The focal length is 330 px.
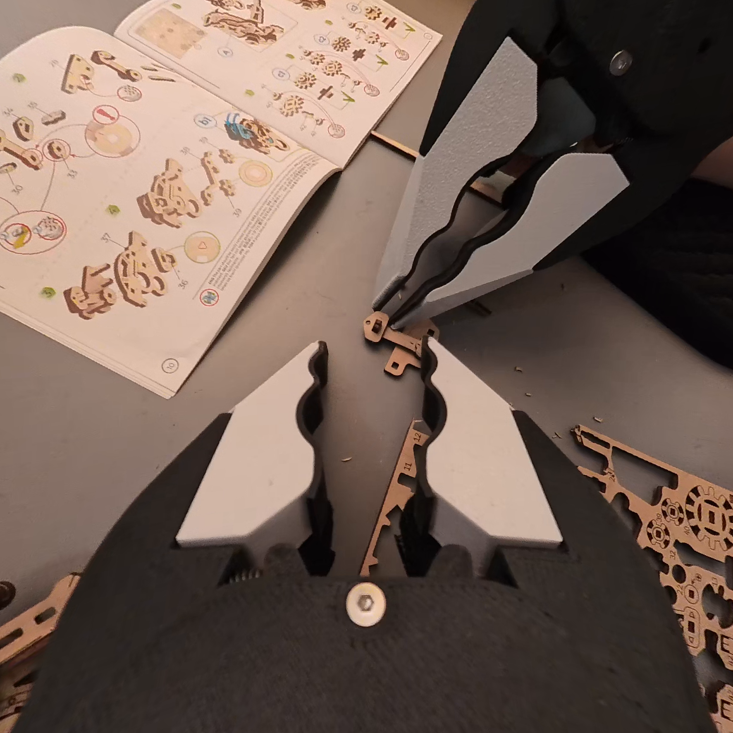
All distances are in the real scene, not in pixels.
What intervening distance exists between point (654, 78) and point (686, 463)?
181 mm

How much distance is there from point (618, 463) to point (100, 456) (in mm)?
234

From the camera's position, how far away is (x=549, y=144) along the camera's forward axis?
0.14 meters

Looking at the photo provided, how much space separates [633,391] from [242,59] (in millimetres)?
292

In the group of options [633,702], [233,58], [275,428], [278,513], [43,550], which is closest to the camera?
[633,702]

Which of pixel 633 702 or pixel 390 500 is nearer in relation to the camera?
pixel 633 702

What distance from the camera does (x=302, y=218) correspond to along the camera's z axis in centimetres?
17.8

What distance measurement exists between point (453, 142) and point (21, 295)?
7.05 inches

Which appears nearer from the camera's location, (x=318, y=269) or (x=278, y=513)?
(x=278, y=513)

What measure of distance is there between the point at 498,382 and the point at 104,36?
26.8 centimetres

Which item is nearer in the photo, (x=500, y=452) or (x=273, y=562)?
(x=273, y=562)

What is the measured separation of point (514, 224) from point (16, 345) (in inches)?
7.84

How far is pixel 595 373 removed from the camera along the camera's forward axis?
0.18 meters

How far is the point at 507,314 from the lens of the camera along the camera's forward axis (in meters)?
0.18

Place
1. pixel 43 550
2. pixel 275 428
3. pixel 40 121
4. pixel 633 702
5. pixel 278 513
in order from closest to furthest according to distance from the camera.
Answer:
1. pixel 633 702
2. pixel 278 513
3. pixel 275 428
4. pixel 43 550
5. pixel 40 121

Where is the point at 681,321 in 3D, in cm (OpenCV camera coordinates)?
(19.0, -2.7, 19.4)

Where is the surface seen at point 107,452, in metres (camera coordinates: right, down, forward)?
(-0.098, 0.033, 0.129)

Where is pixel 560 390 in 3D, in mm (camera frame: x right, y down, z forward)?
(105, 13, 175)

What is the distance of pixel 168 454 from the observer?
13.3 cm

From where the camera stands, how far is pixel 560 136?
13.7 centimetres

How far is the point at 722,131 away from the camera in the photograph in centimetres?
10.9

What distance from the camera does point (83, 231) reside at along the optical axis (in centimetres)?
14.7

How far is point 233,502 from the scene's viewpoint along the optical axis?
0.07 m
